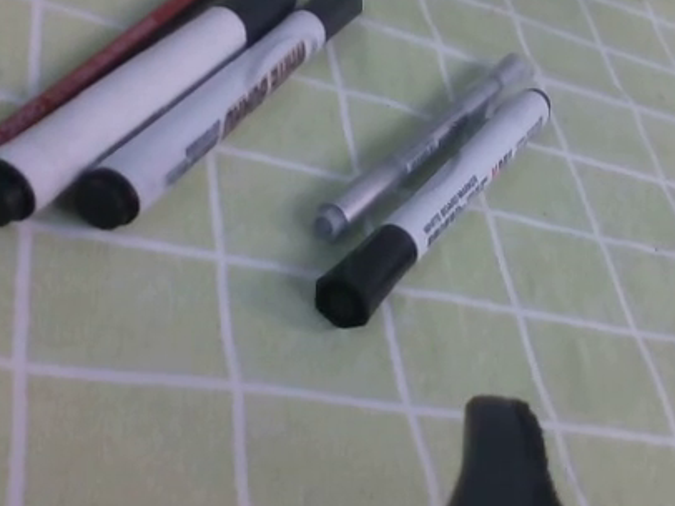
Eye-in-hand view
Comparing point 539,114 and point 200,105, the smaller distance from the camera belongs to point 200,105.
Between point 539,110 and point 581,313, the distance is 79 millimetres.
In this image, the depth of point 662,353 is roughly 319 millimetres.
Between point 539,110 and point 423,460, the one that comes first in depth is point 423,460.
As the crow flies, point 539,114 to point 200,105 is 134 millimetres.
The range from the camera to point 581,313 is 312 millimetres.
